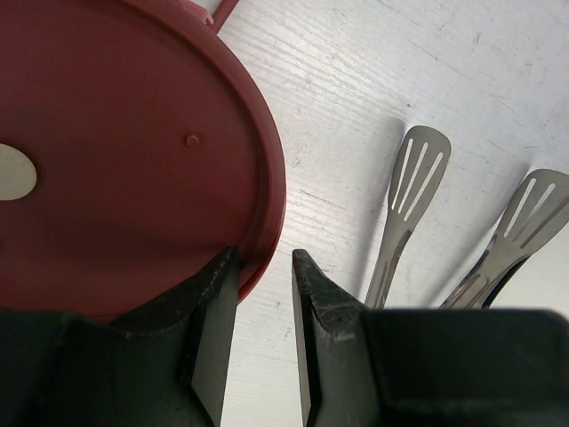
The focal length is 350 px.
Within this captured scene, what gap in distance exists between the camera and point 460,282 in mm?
278

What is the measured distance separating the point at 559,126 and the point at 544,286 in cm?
12.4

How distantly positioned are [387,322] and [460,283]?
0.28m

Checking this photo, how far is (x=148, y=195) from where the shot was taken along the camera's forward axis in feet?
0.44

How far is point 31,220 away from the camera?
131mm

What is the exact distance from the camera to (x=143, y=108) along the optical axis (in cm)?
11.8

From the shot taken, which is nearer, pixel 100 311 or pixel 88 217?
pixel 88 217

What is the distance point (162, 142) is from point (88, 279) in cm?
7.0

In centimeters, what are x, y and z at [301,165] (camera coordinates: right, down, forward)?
(1.4, -3.1, 21.1)

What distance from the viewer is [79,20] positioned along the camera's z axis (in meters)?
0.10

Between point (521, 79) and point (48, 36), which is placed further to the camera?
point (521, 79)

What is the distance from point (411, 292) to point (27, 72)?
266mm

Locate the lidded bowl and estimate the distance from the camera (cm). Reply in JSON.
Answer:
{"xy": [133, 133], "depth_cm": 12.2}

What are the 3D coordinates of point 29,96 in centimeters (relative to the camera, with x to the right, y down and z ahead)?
(-8.0, -3.9, 11.1)

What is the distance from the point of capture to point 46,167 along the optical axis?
123mm

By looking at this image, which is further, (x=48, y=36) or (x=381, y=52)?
(x=381, y=52)

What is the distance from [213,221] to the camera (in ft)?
0.47

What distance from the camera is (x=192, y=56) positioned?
111mm
